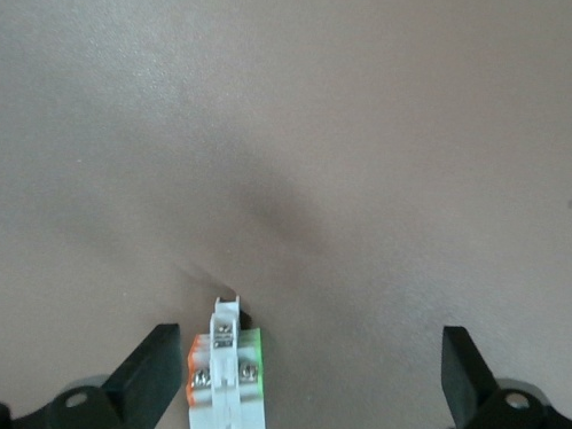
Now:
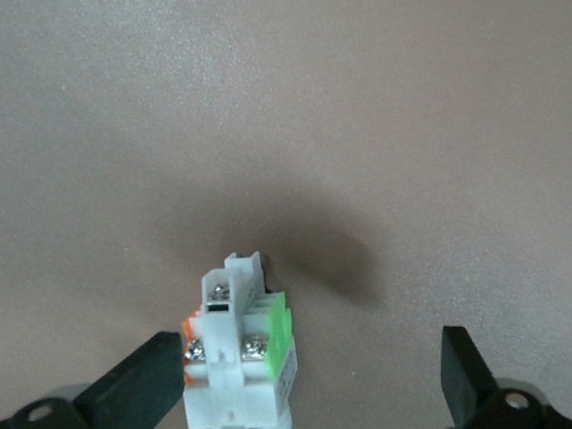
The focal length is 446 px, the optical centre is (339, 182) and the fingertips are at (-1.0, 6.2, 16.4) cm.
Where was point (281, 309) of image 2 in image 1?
[259, 341]
